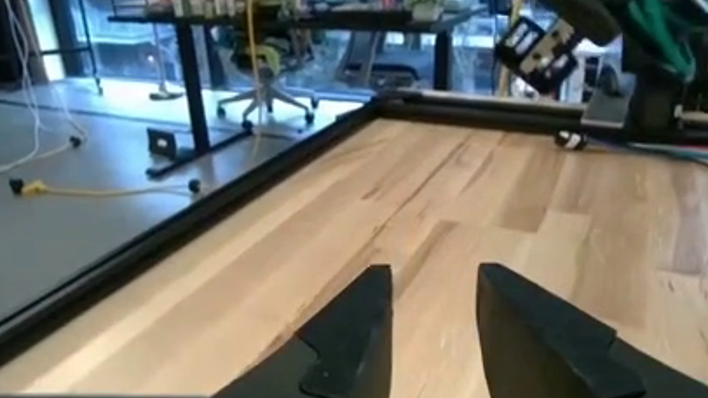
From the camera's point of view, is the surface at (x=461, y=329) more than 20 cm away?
yep
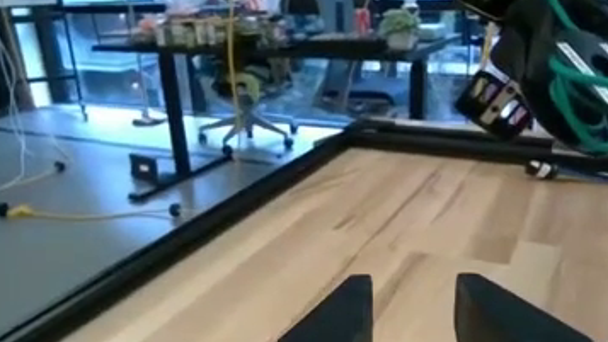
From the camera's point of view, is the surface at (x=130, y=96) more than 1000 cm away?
nope
